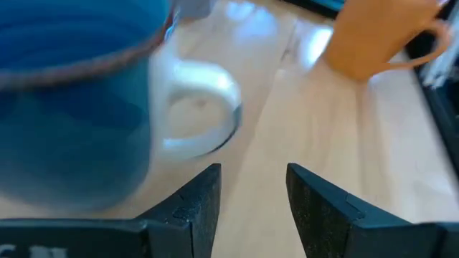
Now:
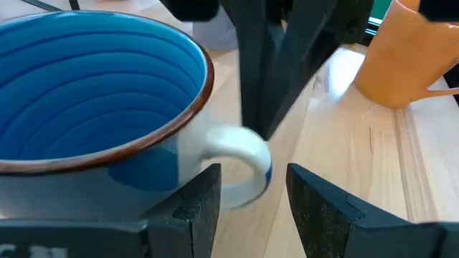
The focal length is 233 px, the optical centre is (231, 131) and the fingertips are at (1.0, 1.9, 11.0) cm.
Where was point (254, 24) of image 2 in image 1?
out of view
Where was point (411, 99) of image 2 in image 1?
[373, 72]
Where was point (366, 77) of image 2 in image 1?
[334, 50]
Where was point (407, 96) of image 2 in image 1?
[369, 69]
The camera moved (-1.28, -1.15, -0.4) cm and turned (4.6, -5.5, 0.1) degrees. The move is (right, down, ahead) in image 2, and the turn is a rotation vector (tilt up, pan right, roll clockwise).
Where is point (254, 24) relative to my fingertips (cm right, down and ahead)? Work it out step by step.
In image 1: out of view, so can't triangulate
Depth by eye ≈ 10.8 cm
Right of the camera = (x − centre x) × depth / focal length = (254 − 231) × 10.8 / 233 = 1.1 cm
Down from the camera = (y − centre y) × depth / focal length = (24 − 131) × 10.8 / 233 = -5.0 cm
Offset = (right, down, depth) − fingertips = (1.1, -5.0, 10.8) − (1.0, 1.9, 11.0) = (0.1, -6.9, -0.2) cm
Would closing now pinch that exact spot? no
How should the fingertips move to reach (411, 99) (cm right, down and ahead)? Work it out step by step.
In image 1: (373, 72)
Lens distortion: small
Without the rotation = (373, 72) rotated by (-4.6, 5.5, -0.1) degrees = (403, 88)
Parallax in y = 88 − 99 = -11 px
Pixels from centre = 88 − 131 = -43 px
Depth = (focal length × move down − pixels from centre × move ahead) / parallax = (233 × (-1.15) − (-43) × (-0.4)) / (-11) = (-267.95 − 17.2) / (-11) = -285.15 / (-11) = 25.9 cm
Right of the camera ≈ 20.3 cm
Down from the camera ≈ -3.6 cm
Offset = (right, down, depth) − fingertips = (20.3, -3.6, 25.9) − (1.0, 1.9, 11.0) = (19.3, -5.5, 14.9) cm
Would closing now pinch that exact spot? no
